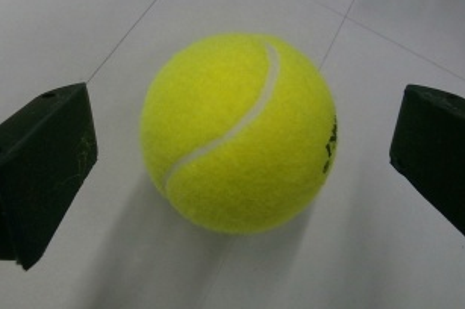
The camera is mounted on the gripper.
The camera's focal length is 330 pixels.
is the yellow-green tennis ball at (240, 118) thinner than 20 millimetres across Nope
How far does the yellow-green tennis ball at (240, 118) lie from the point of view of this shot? Looks like 8.6 centimetres.
